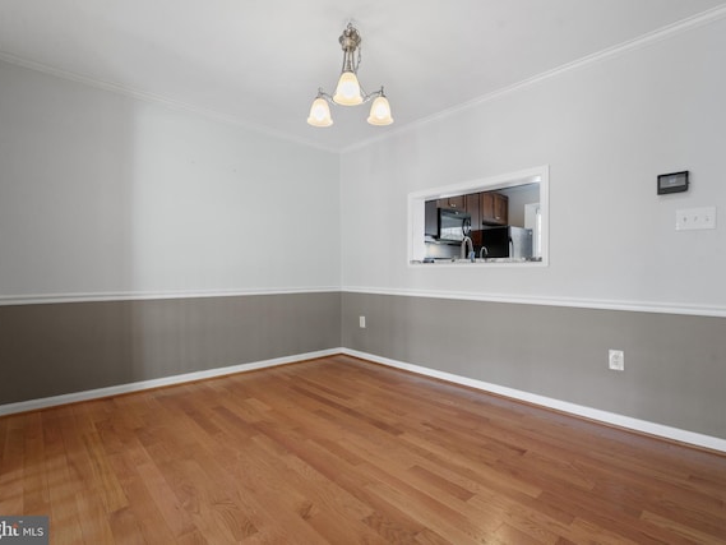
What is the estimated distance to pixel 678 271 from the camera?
7.26 feet

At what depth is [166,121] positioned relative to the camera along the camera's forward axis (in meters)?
3.28

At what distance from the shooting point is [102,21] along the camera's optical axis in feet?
7.35

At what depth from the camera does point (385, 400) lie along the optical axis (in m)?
2.96

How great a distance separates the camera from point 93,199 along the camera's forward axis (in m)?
2.92

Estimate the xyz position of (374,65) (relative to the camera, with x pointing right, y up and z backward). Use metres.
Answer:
(0.08, 1.47, -2.66)

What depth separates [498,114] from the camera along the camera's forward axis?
3070mm

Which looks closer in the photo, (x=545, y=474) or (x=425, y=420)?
(x=545, y=474)

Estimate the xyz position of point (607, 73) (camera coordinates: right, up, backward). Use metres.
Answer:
(1.64, 1.33, -2.48)

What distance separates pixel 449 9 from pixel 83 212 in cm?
291

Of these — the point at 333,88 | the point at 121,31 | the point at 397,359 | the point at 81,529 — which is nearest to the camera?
the point at 81,529

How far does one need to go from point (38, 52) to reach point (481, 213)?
4318 mm

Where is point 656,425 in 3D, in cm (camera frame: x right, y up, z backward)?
(182, -95, -229)

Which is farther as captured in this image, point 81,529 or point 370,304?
point 370,304

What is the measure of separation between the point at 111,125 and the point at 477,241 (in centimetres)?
351

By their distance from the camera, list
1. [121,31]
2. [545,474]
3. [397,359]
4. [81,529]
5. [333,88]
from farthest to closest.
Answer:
1. [397,359]
2. [333,88]
3. [121,31]
4. [545,474]
5. [81,529]

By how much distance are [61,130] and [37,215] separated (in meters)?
0.65

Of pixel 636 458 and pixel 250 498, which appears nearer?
pixel 250 498

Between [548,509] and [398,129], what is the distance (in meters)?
3.40

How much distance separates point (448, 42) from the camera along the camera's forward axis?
2392mm

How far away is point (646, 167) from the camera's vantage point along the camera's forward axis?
2.34m

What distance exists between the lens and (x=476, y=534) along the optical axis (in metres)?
1.45

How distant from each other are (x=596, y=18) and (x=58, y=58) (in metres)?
3.49
